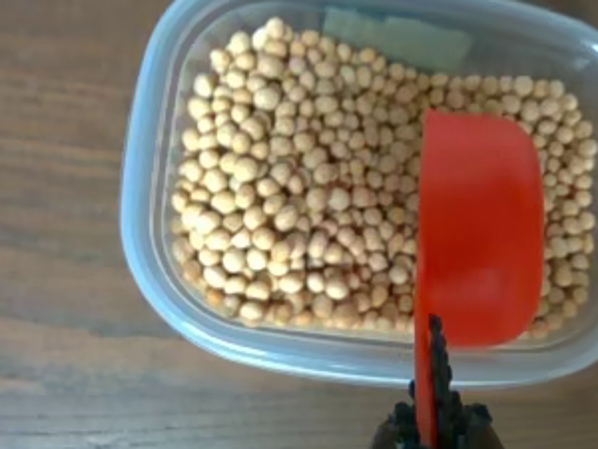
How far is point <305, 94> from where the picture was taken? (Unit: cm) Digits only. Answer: 21.1
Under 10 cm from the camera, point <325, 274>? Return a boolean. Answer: false
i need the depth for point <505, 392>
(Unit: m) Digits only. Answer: 0.257
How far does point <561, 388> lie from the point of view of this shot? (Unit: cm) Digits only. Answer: 25.9
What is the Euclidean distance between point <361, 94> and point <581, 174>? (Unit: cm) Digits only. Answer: 8.1
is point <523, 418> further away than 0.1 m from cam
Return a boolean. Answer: true
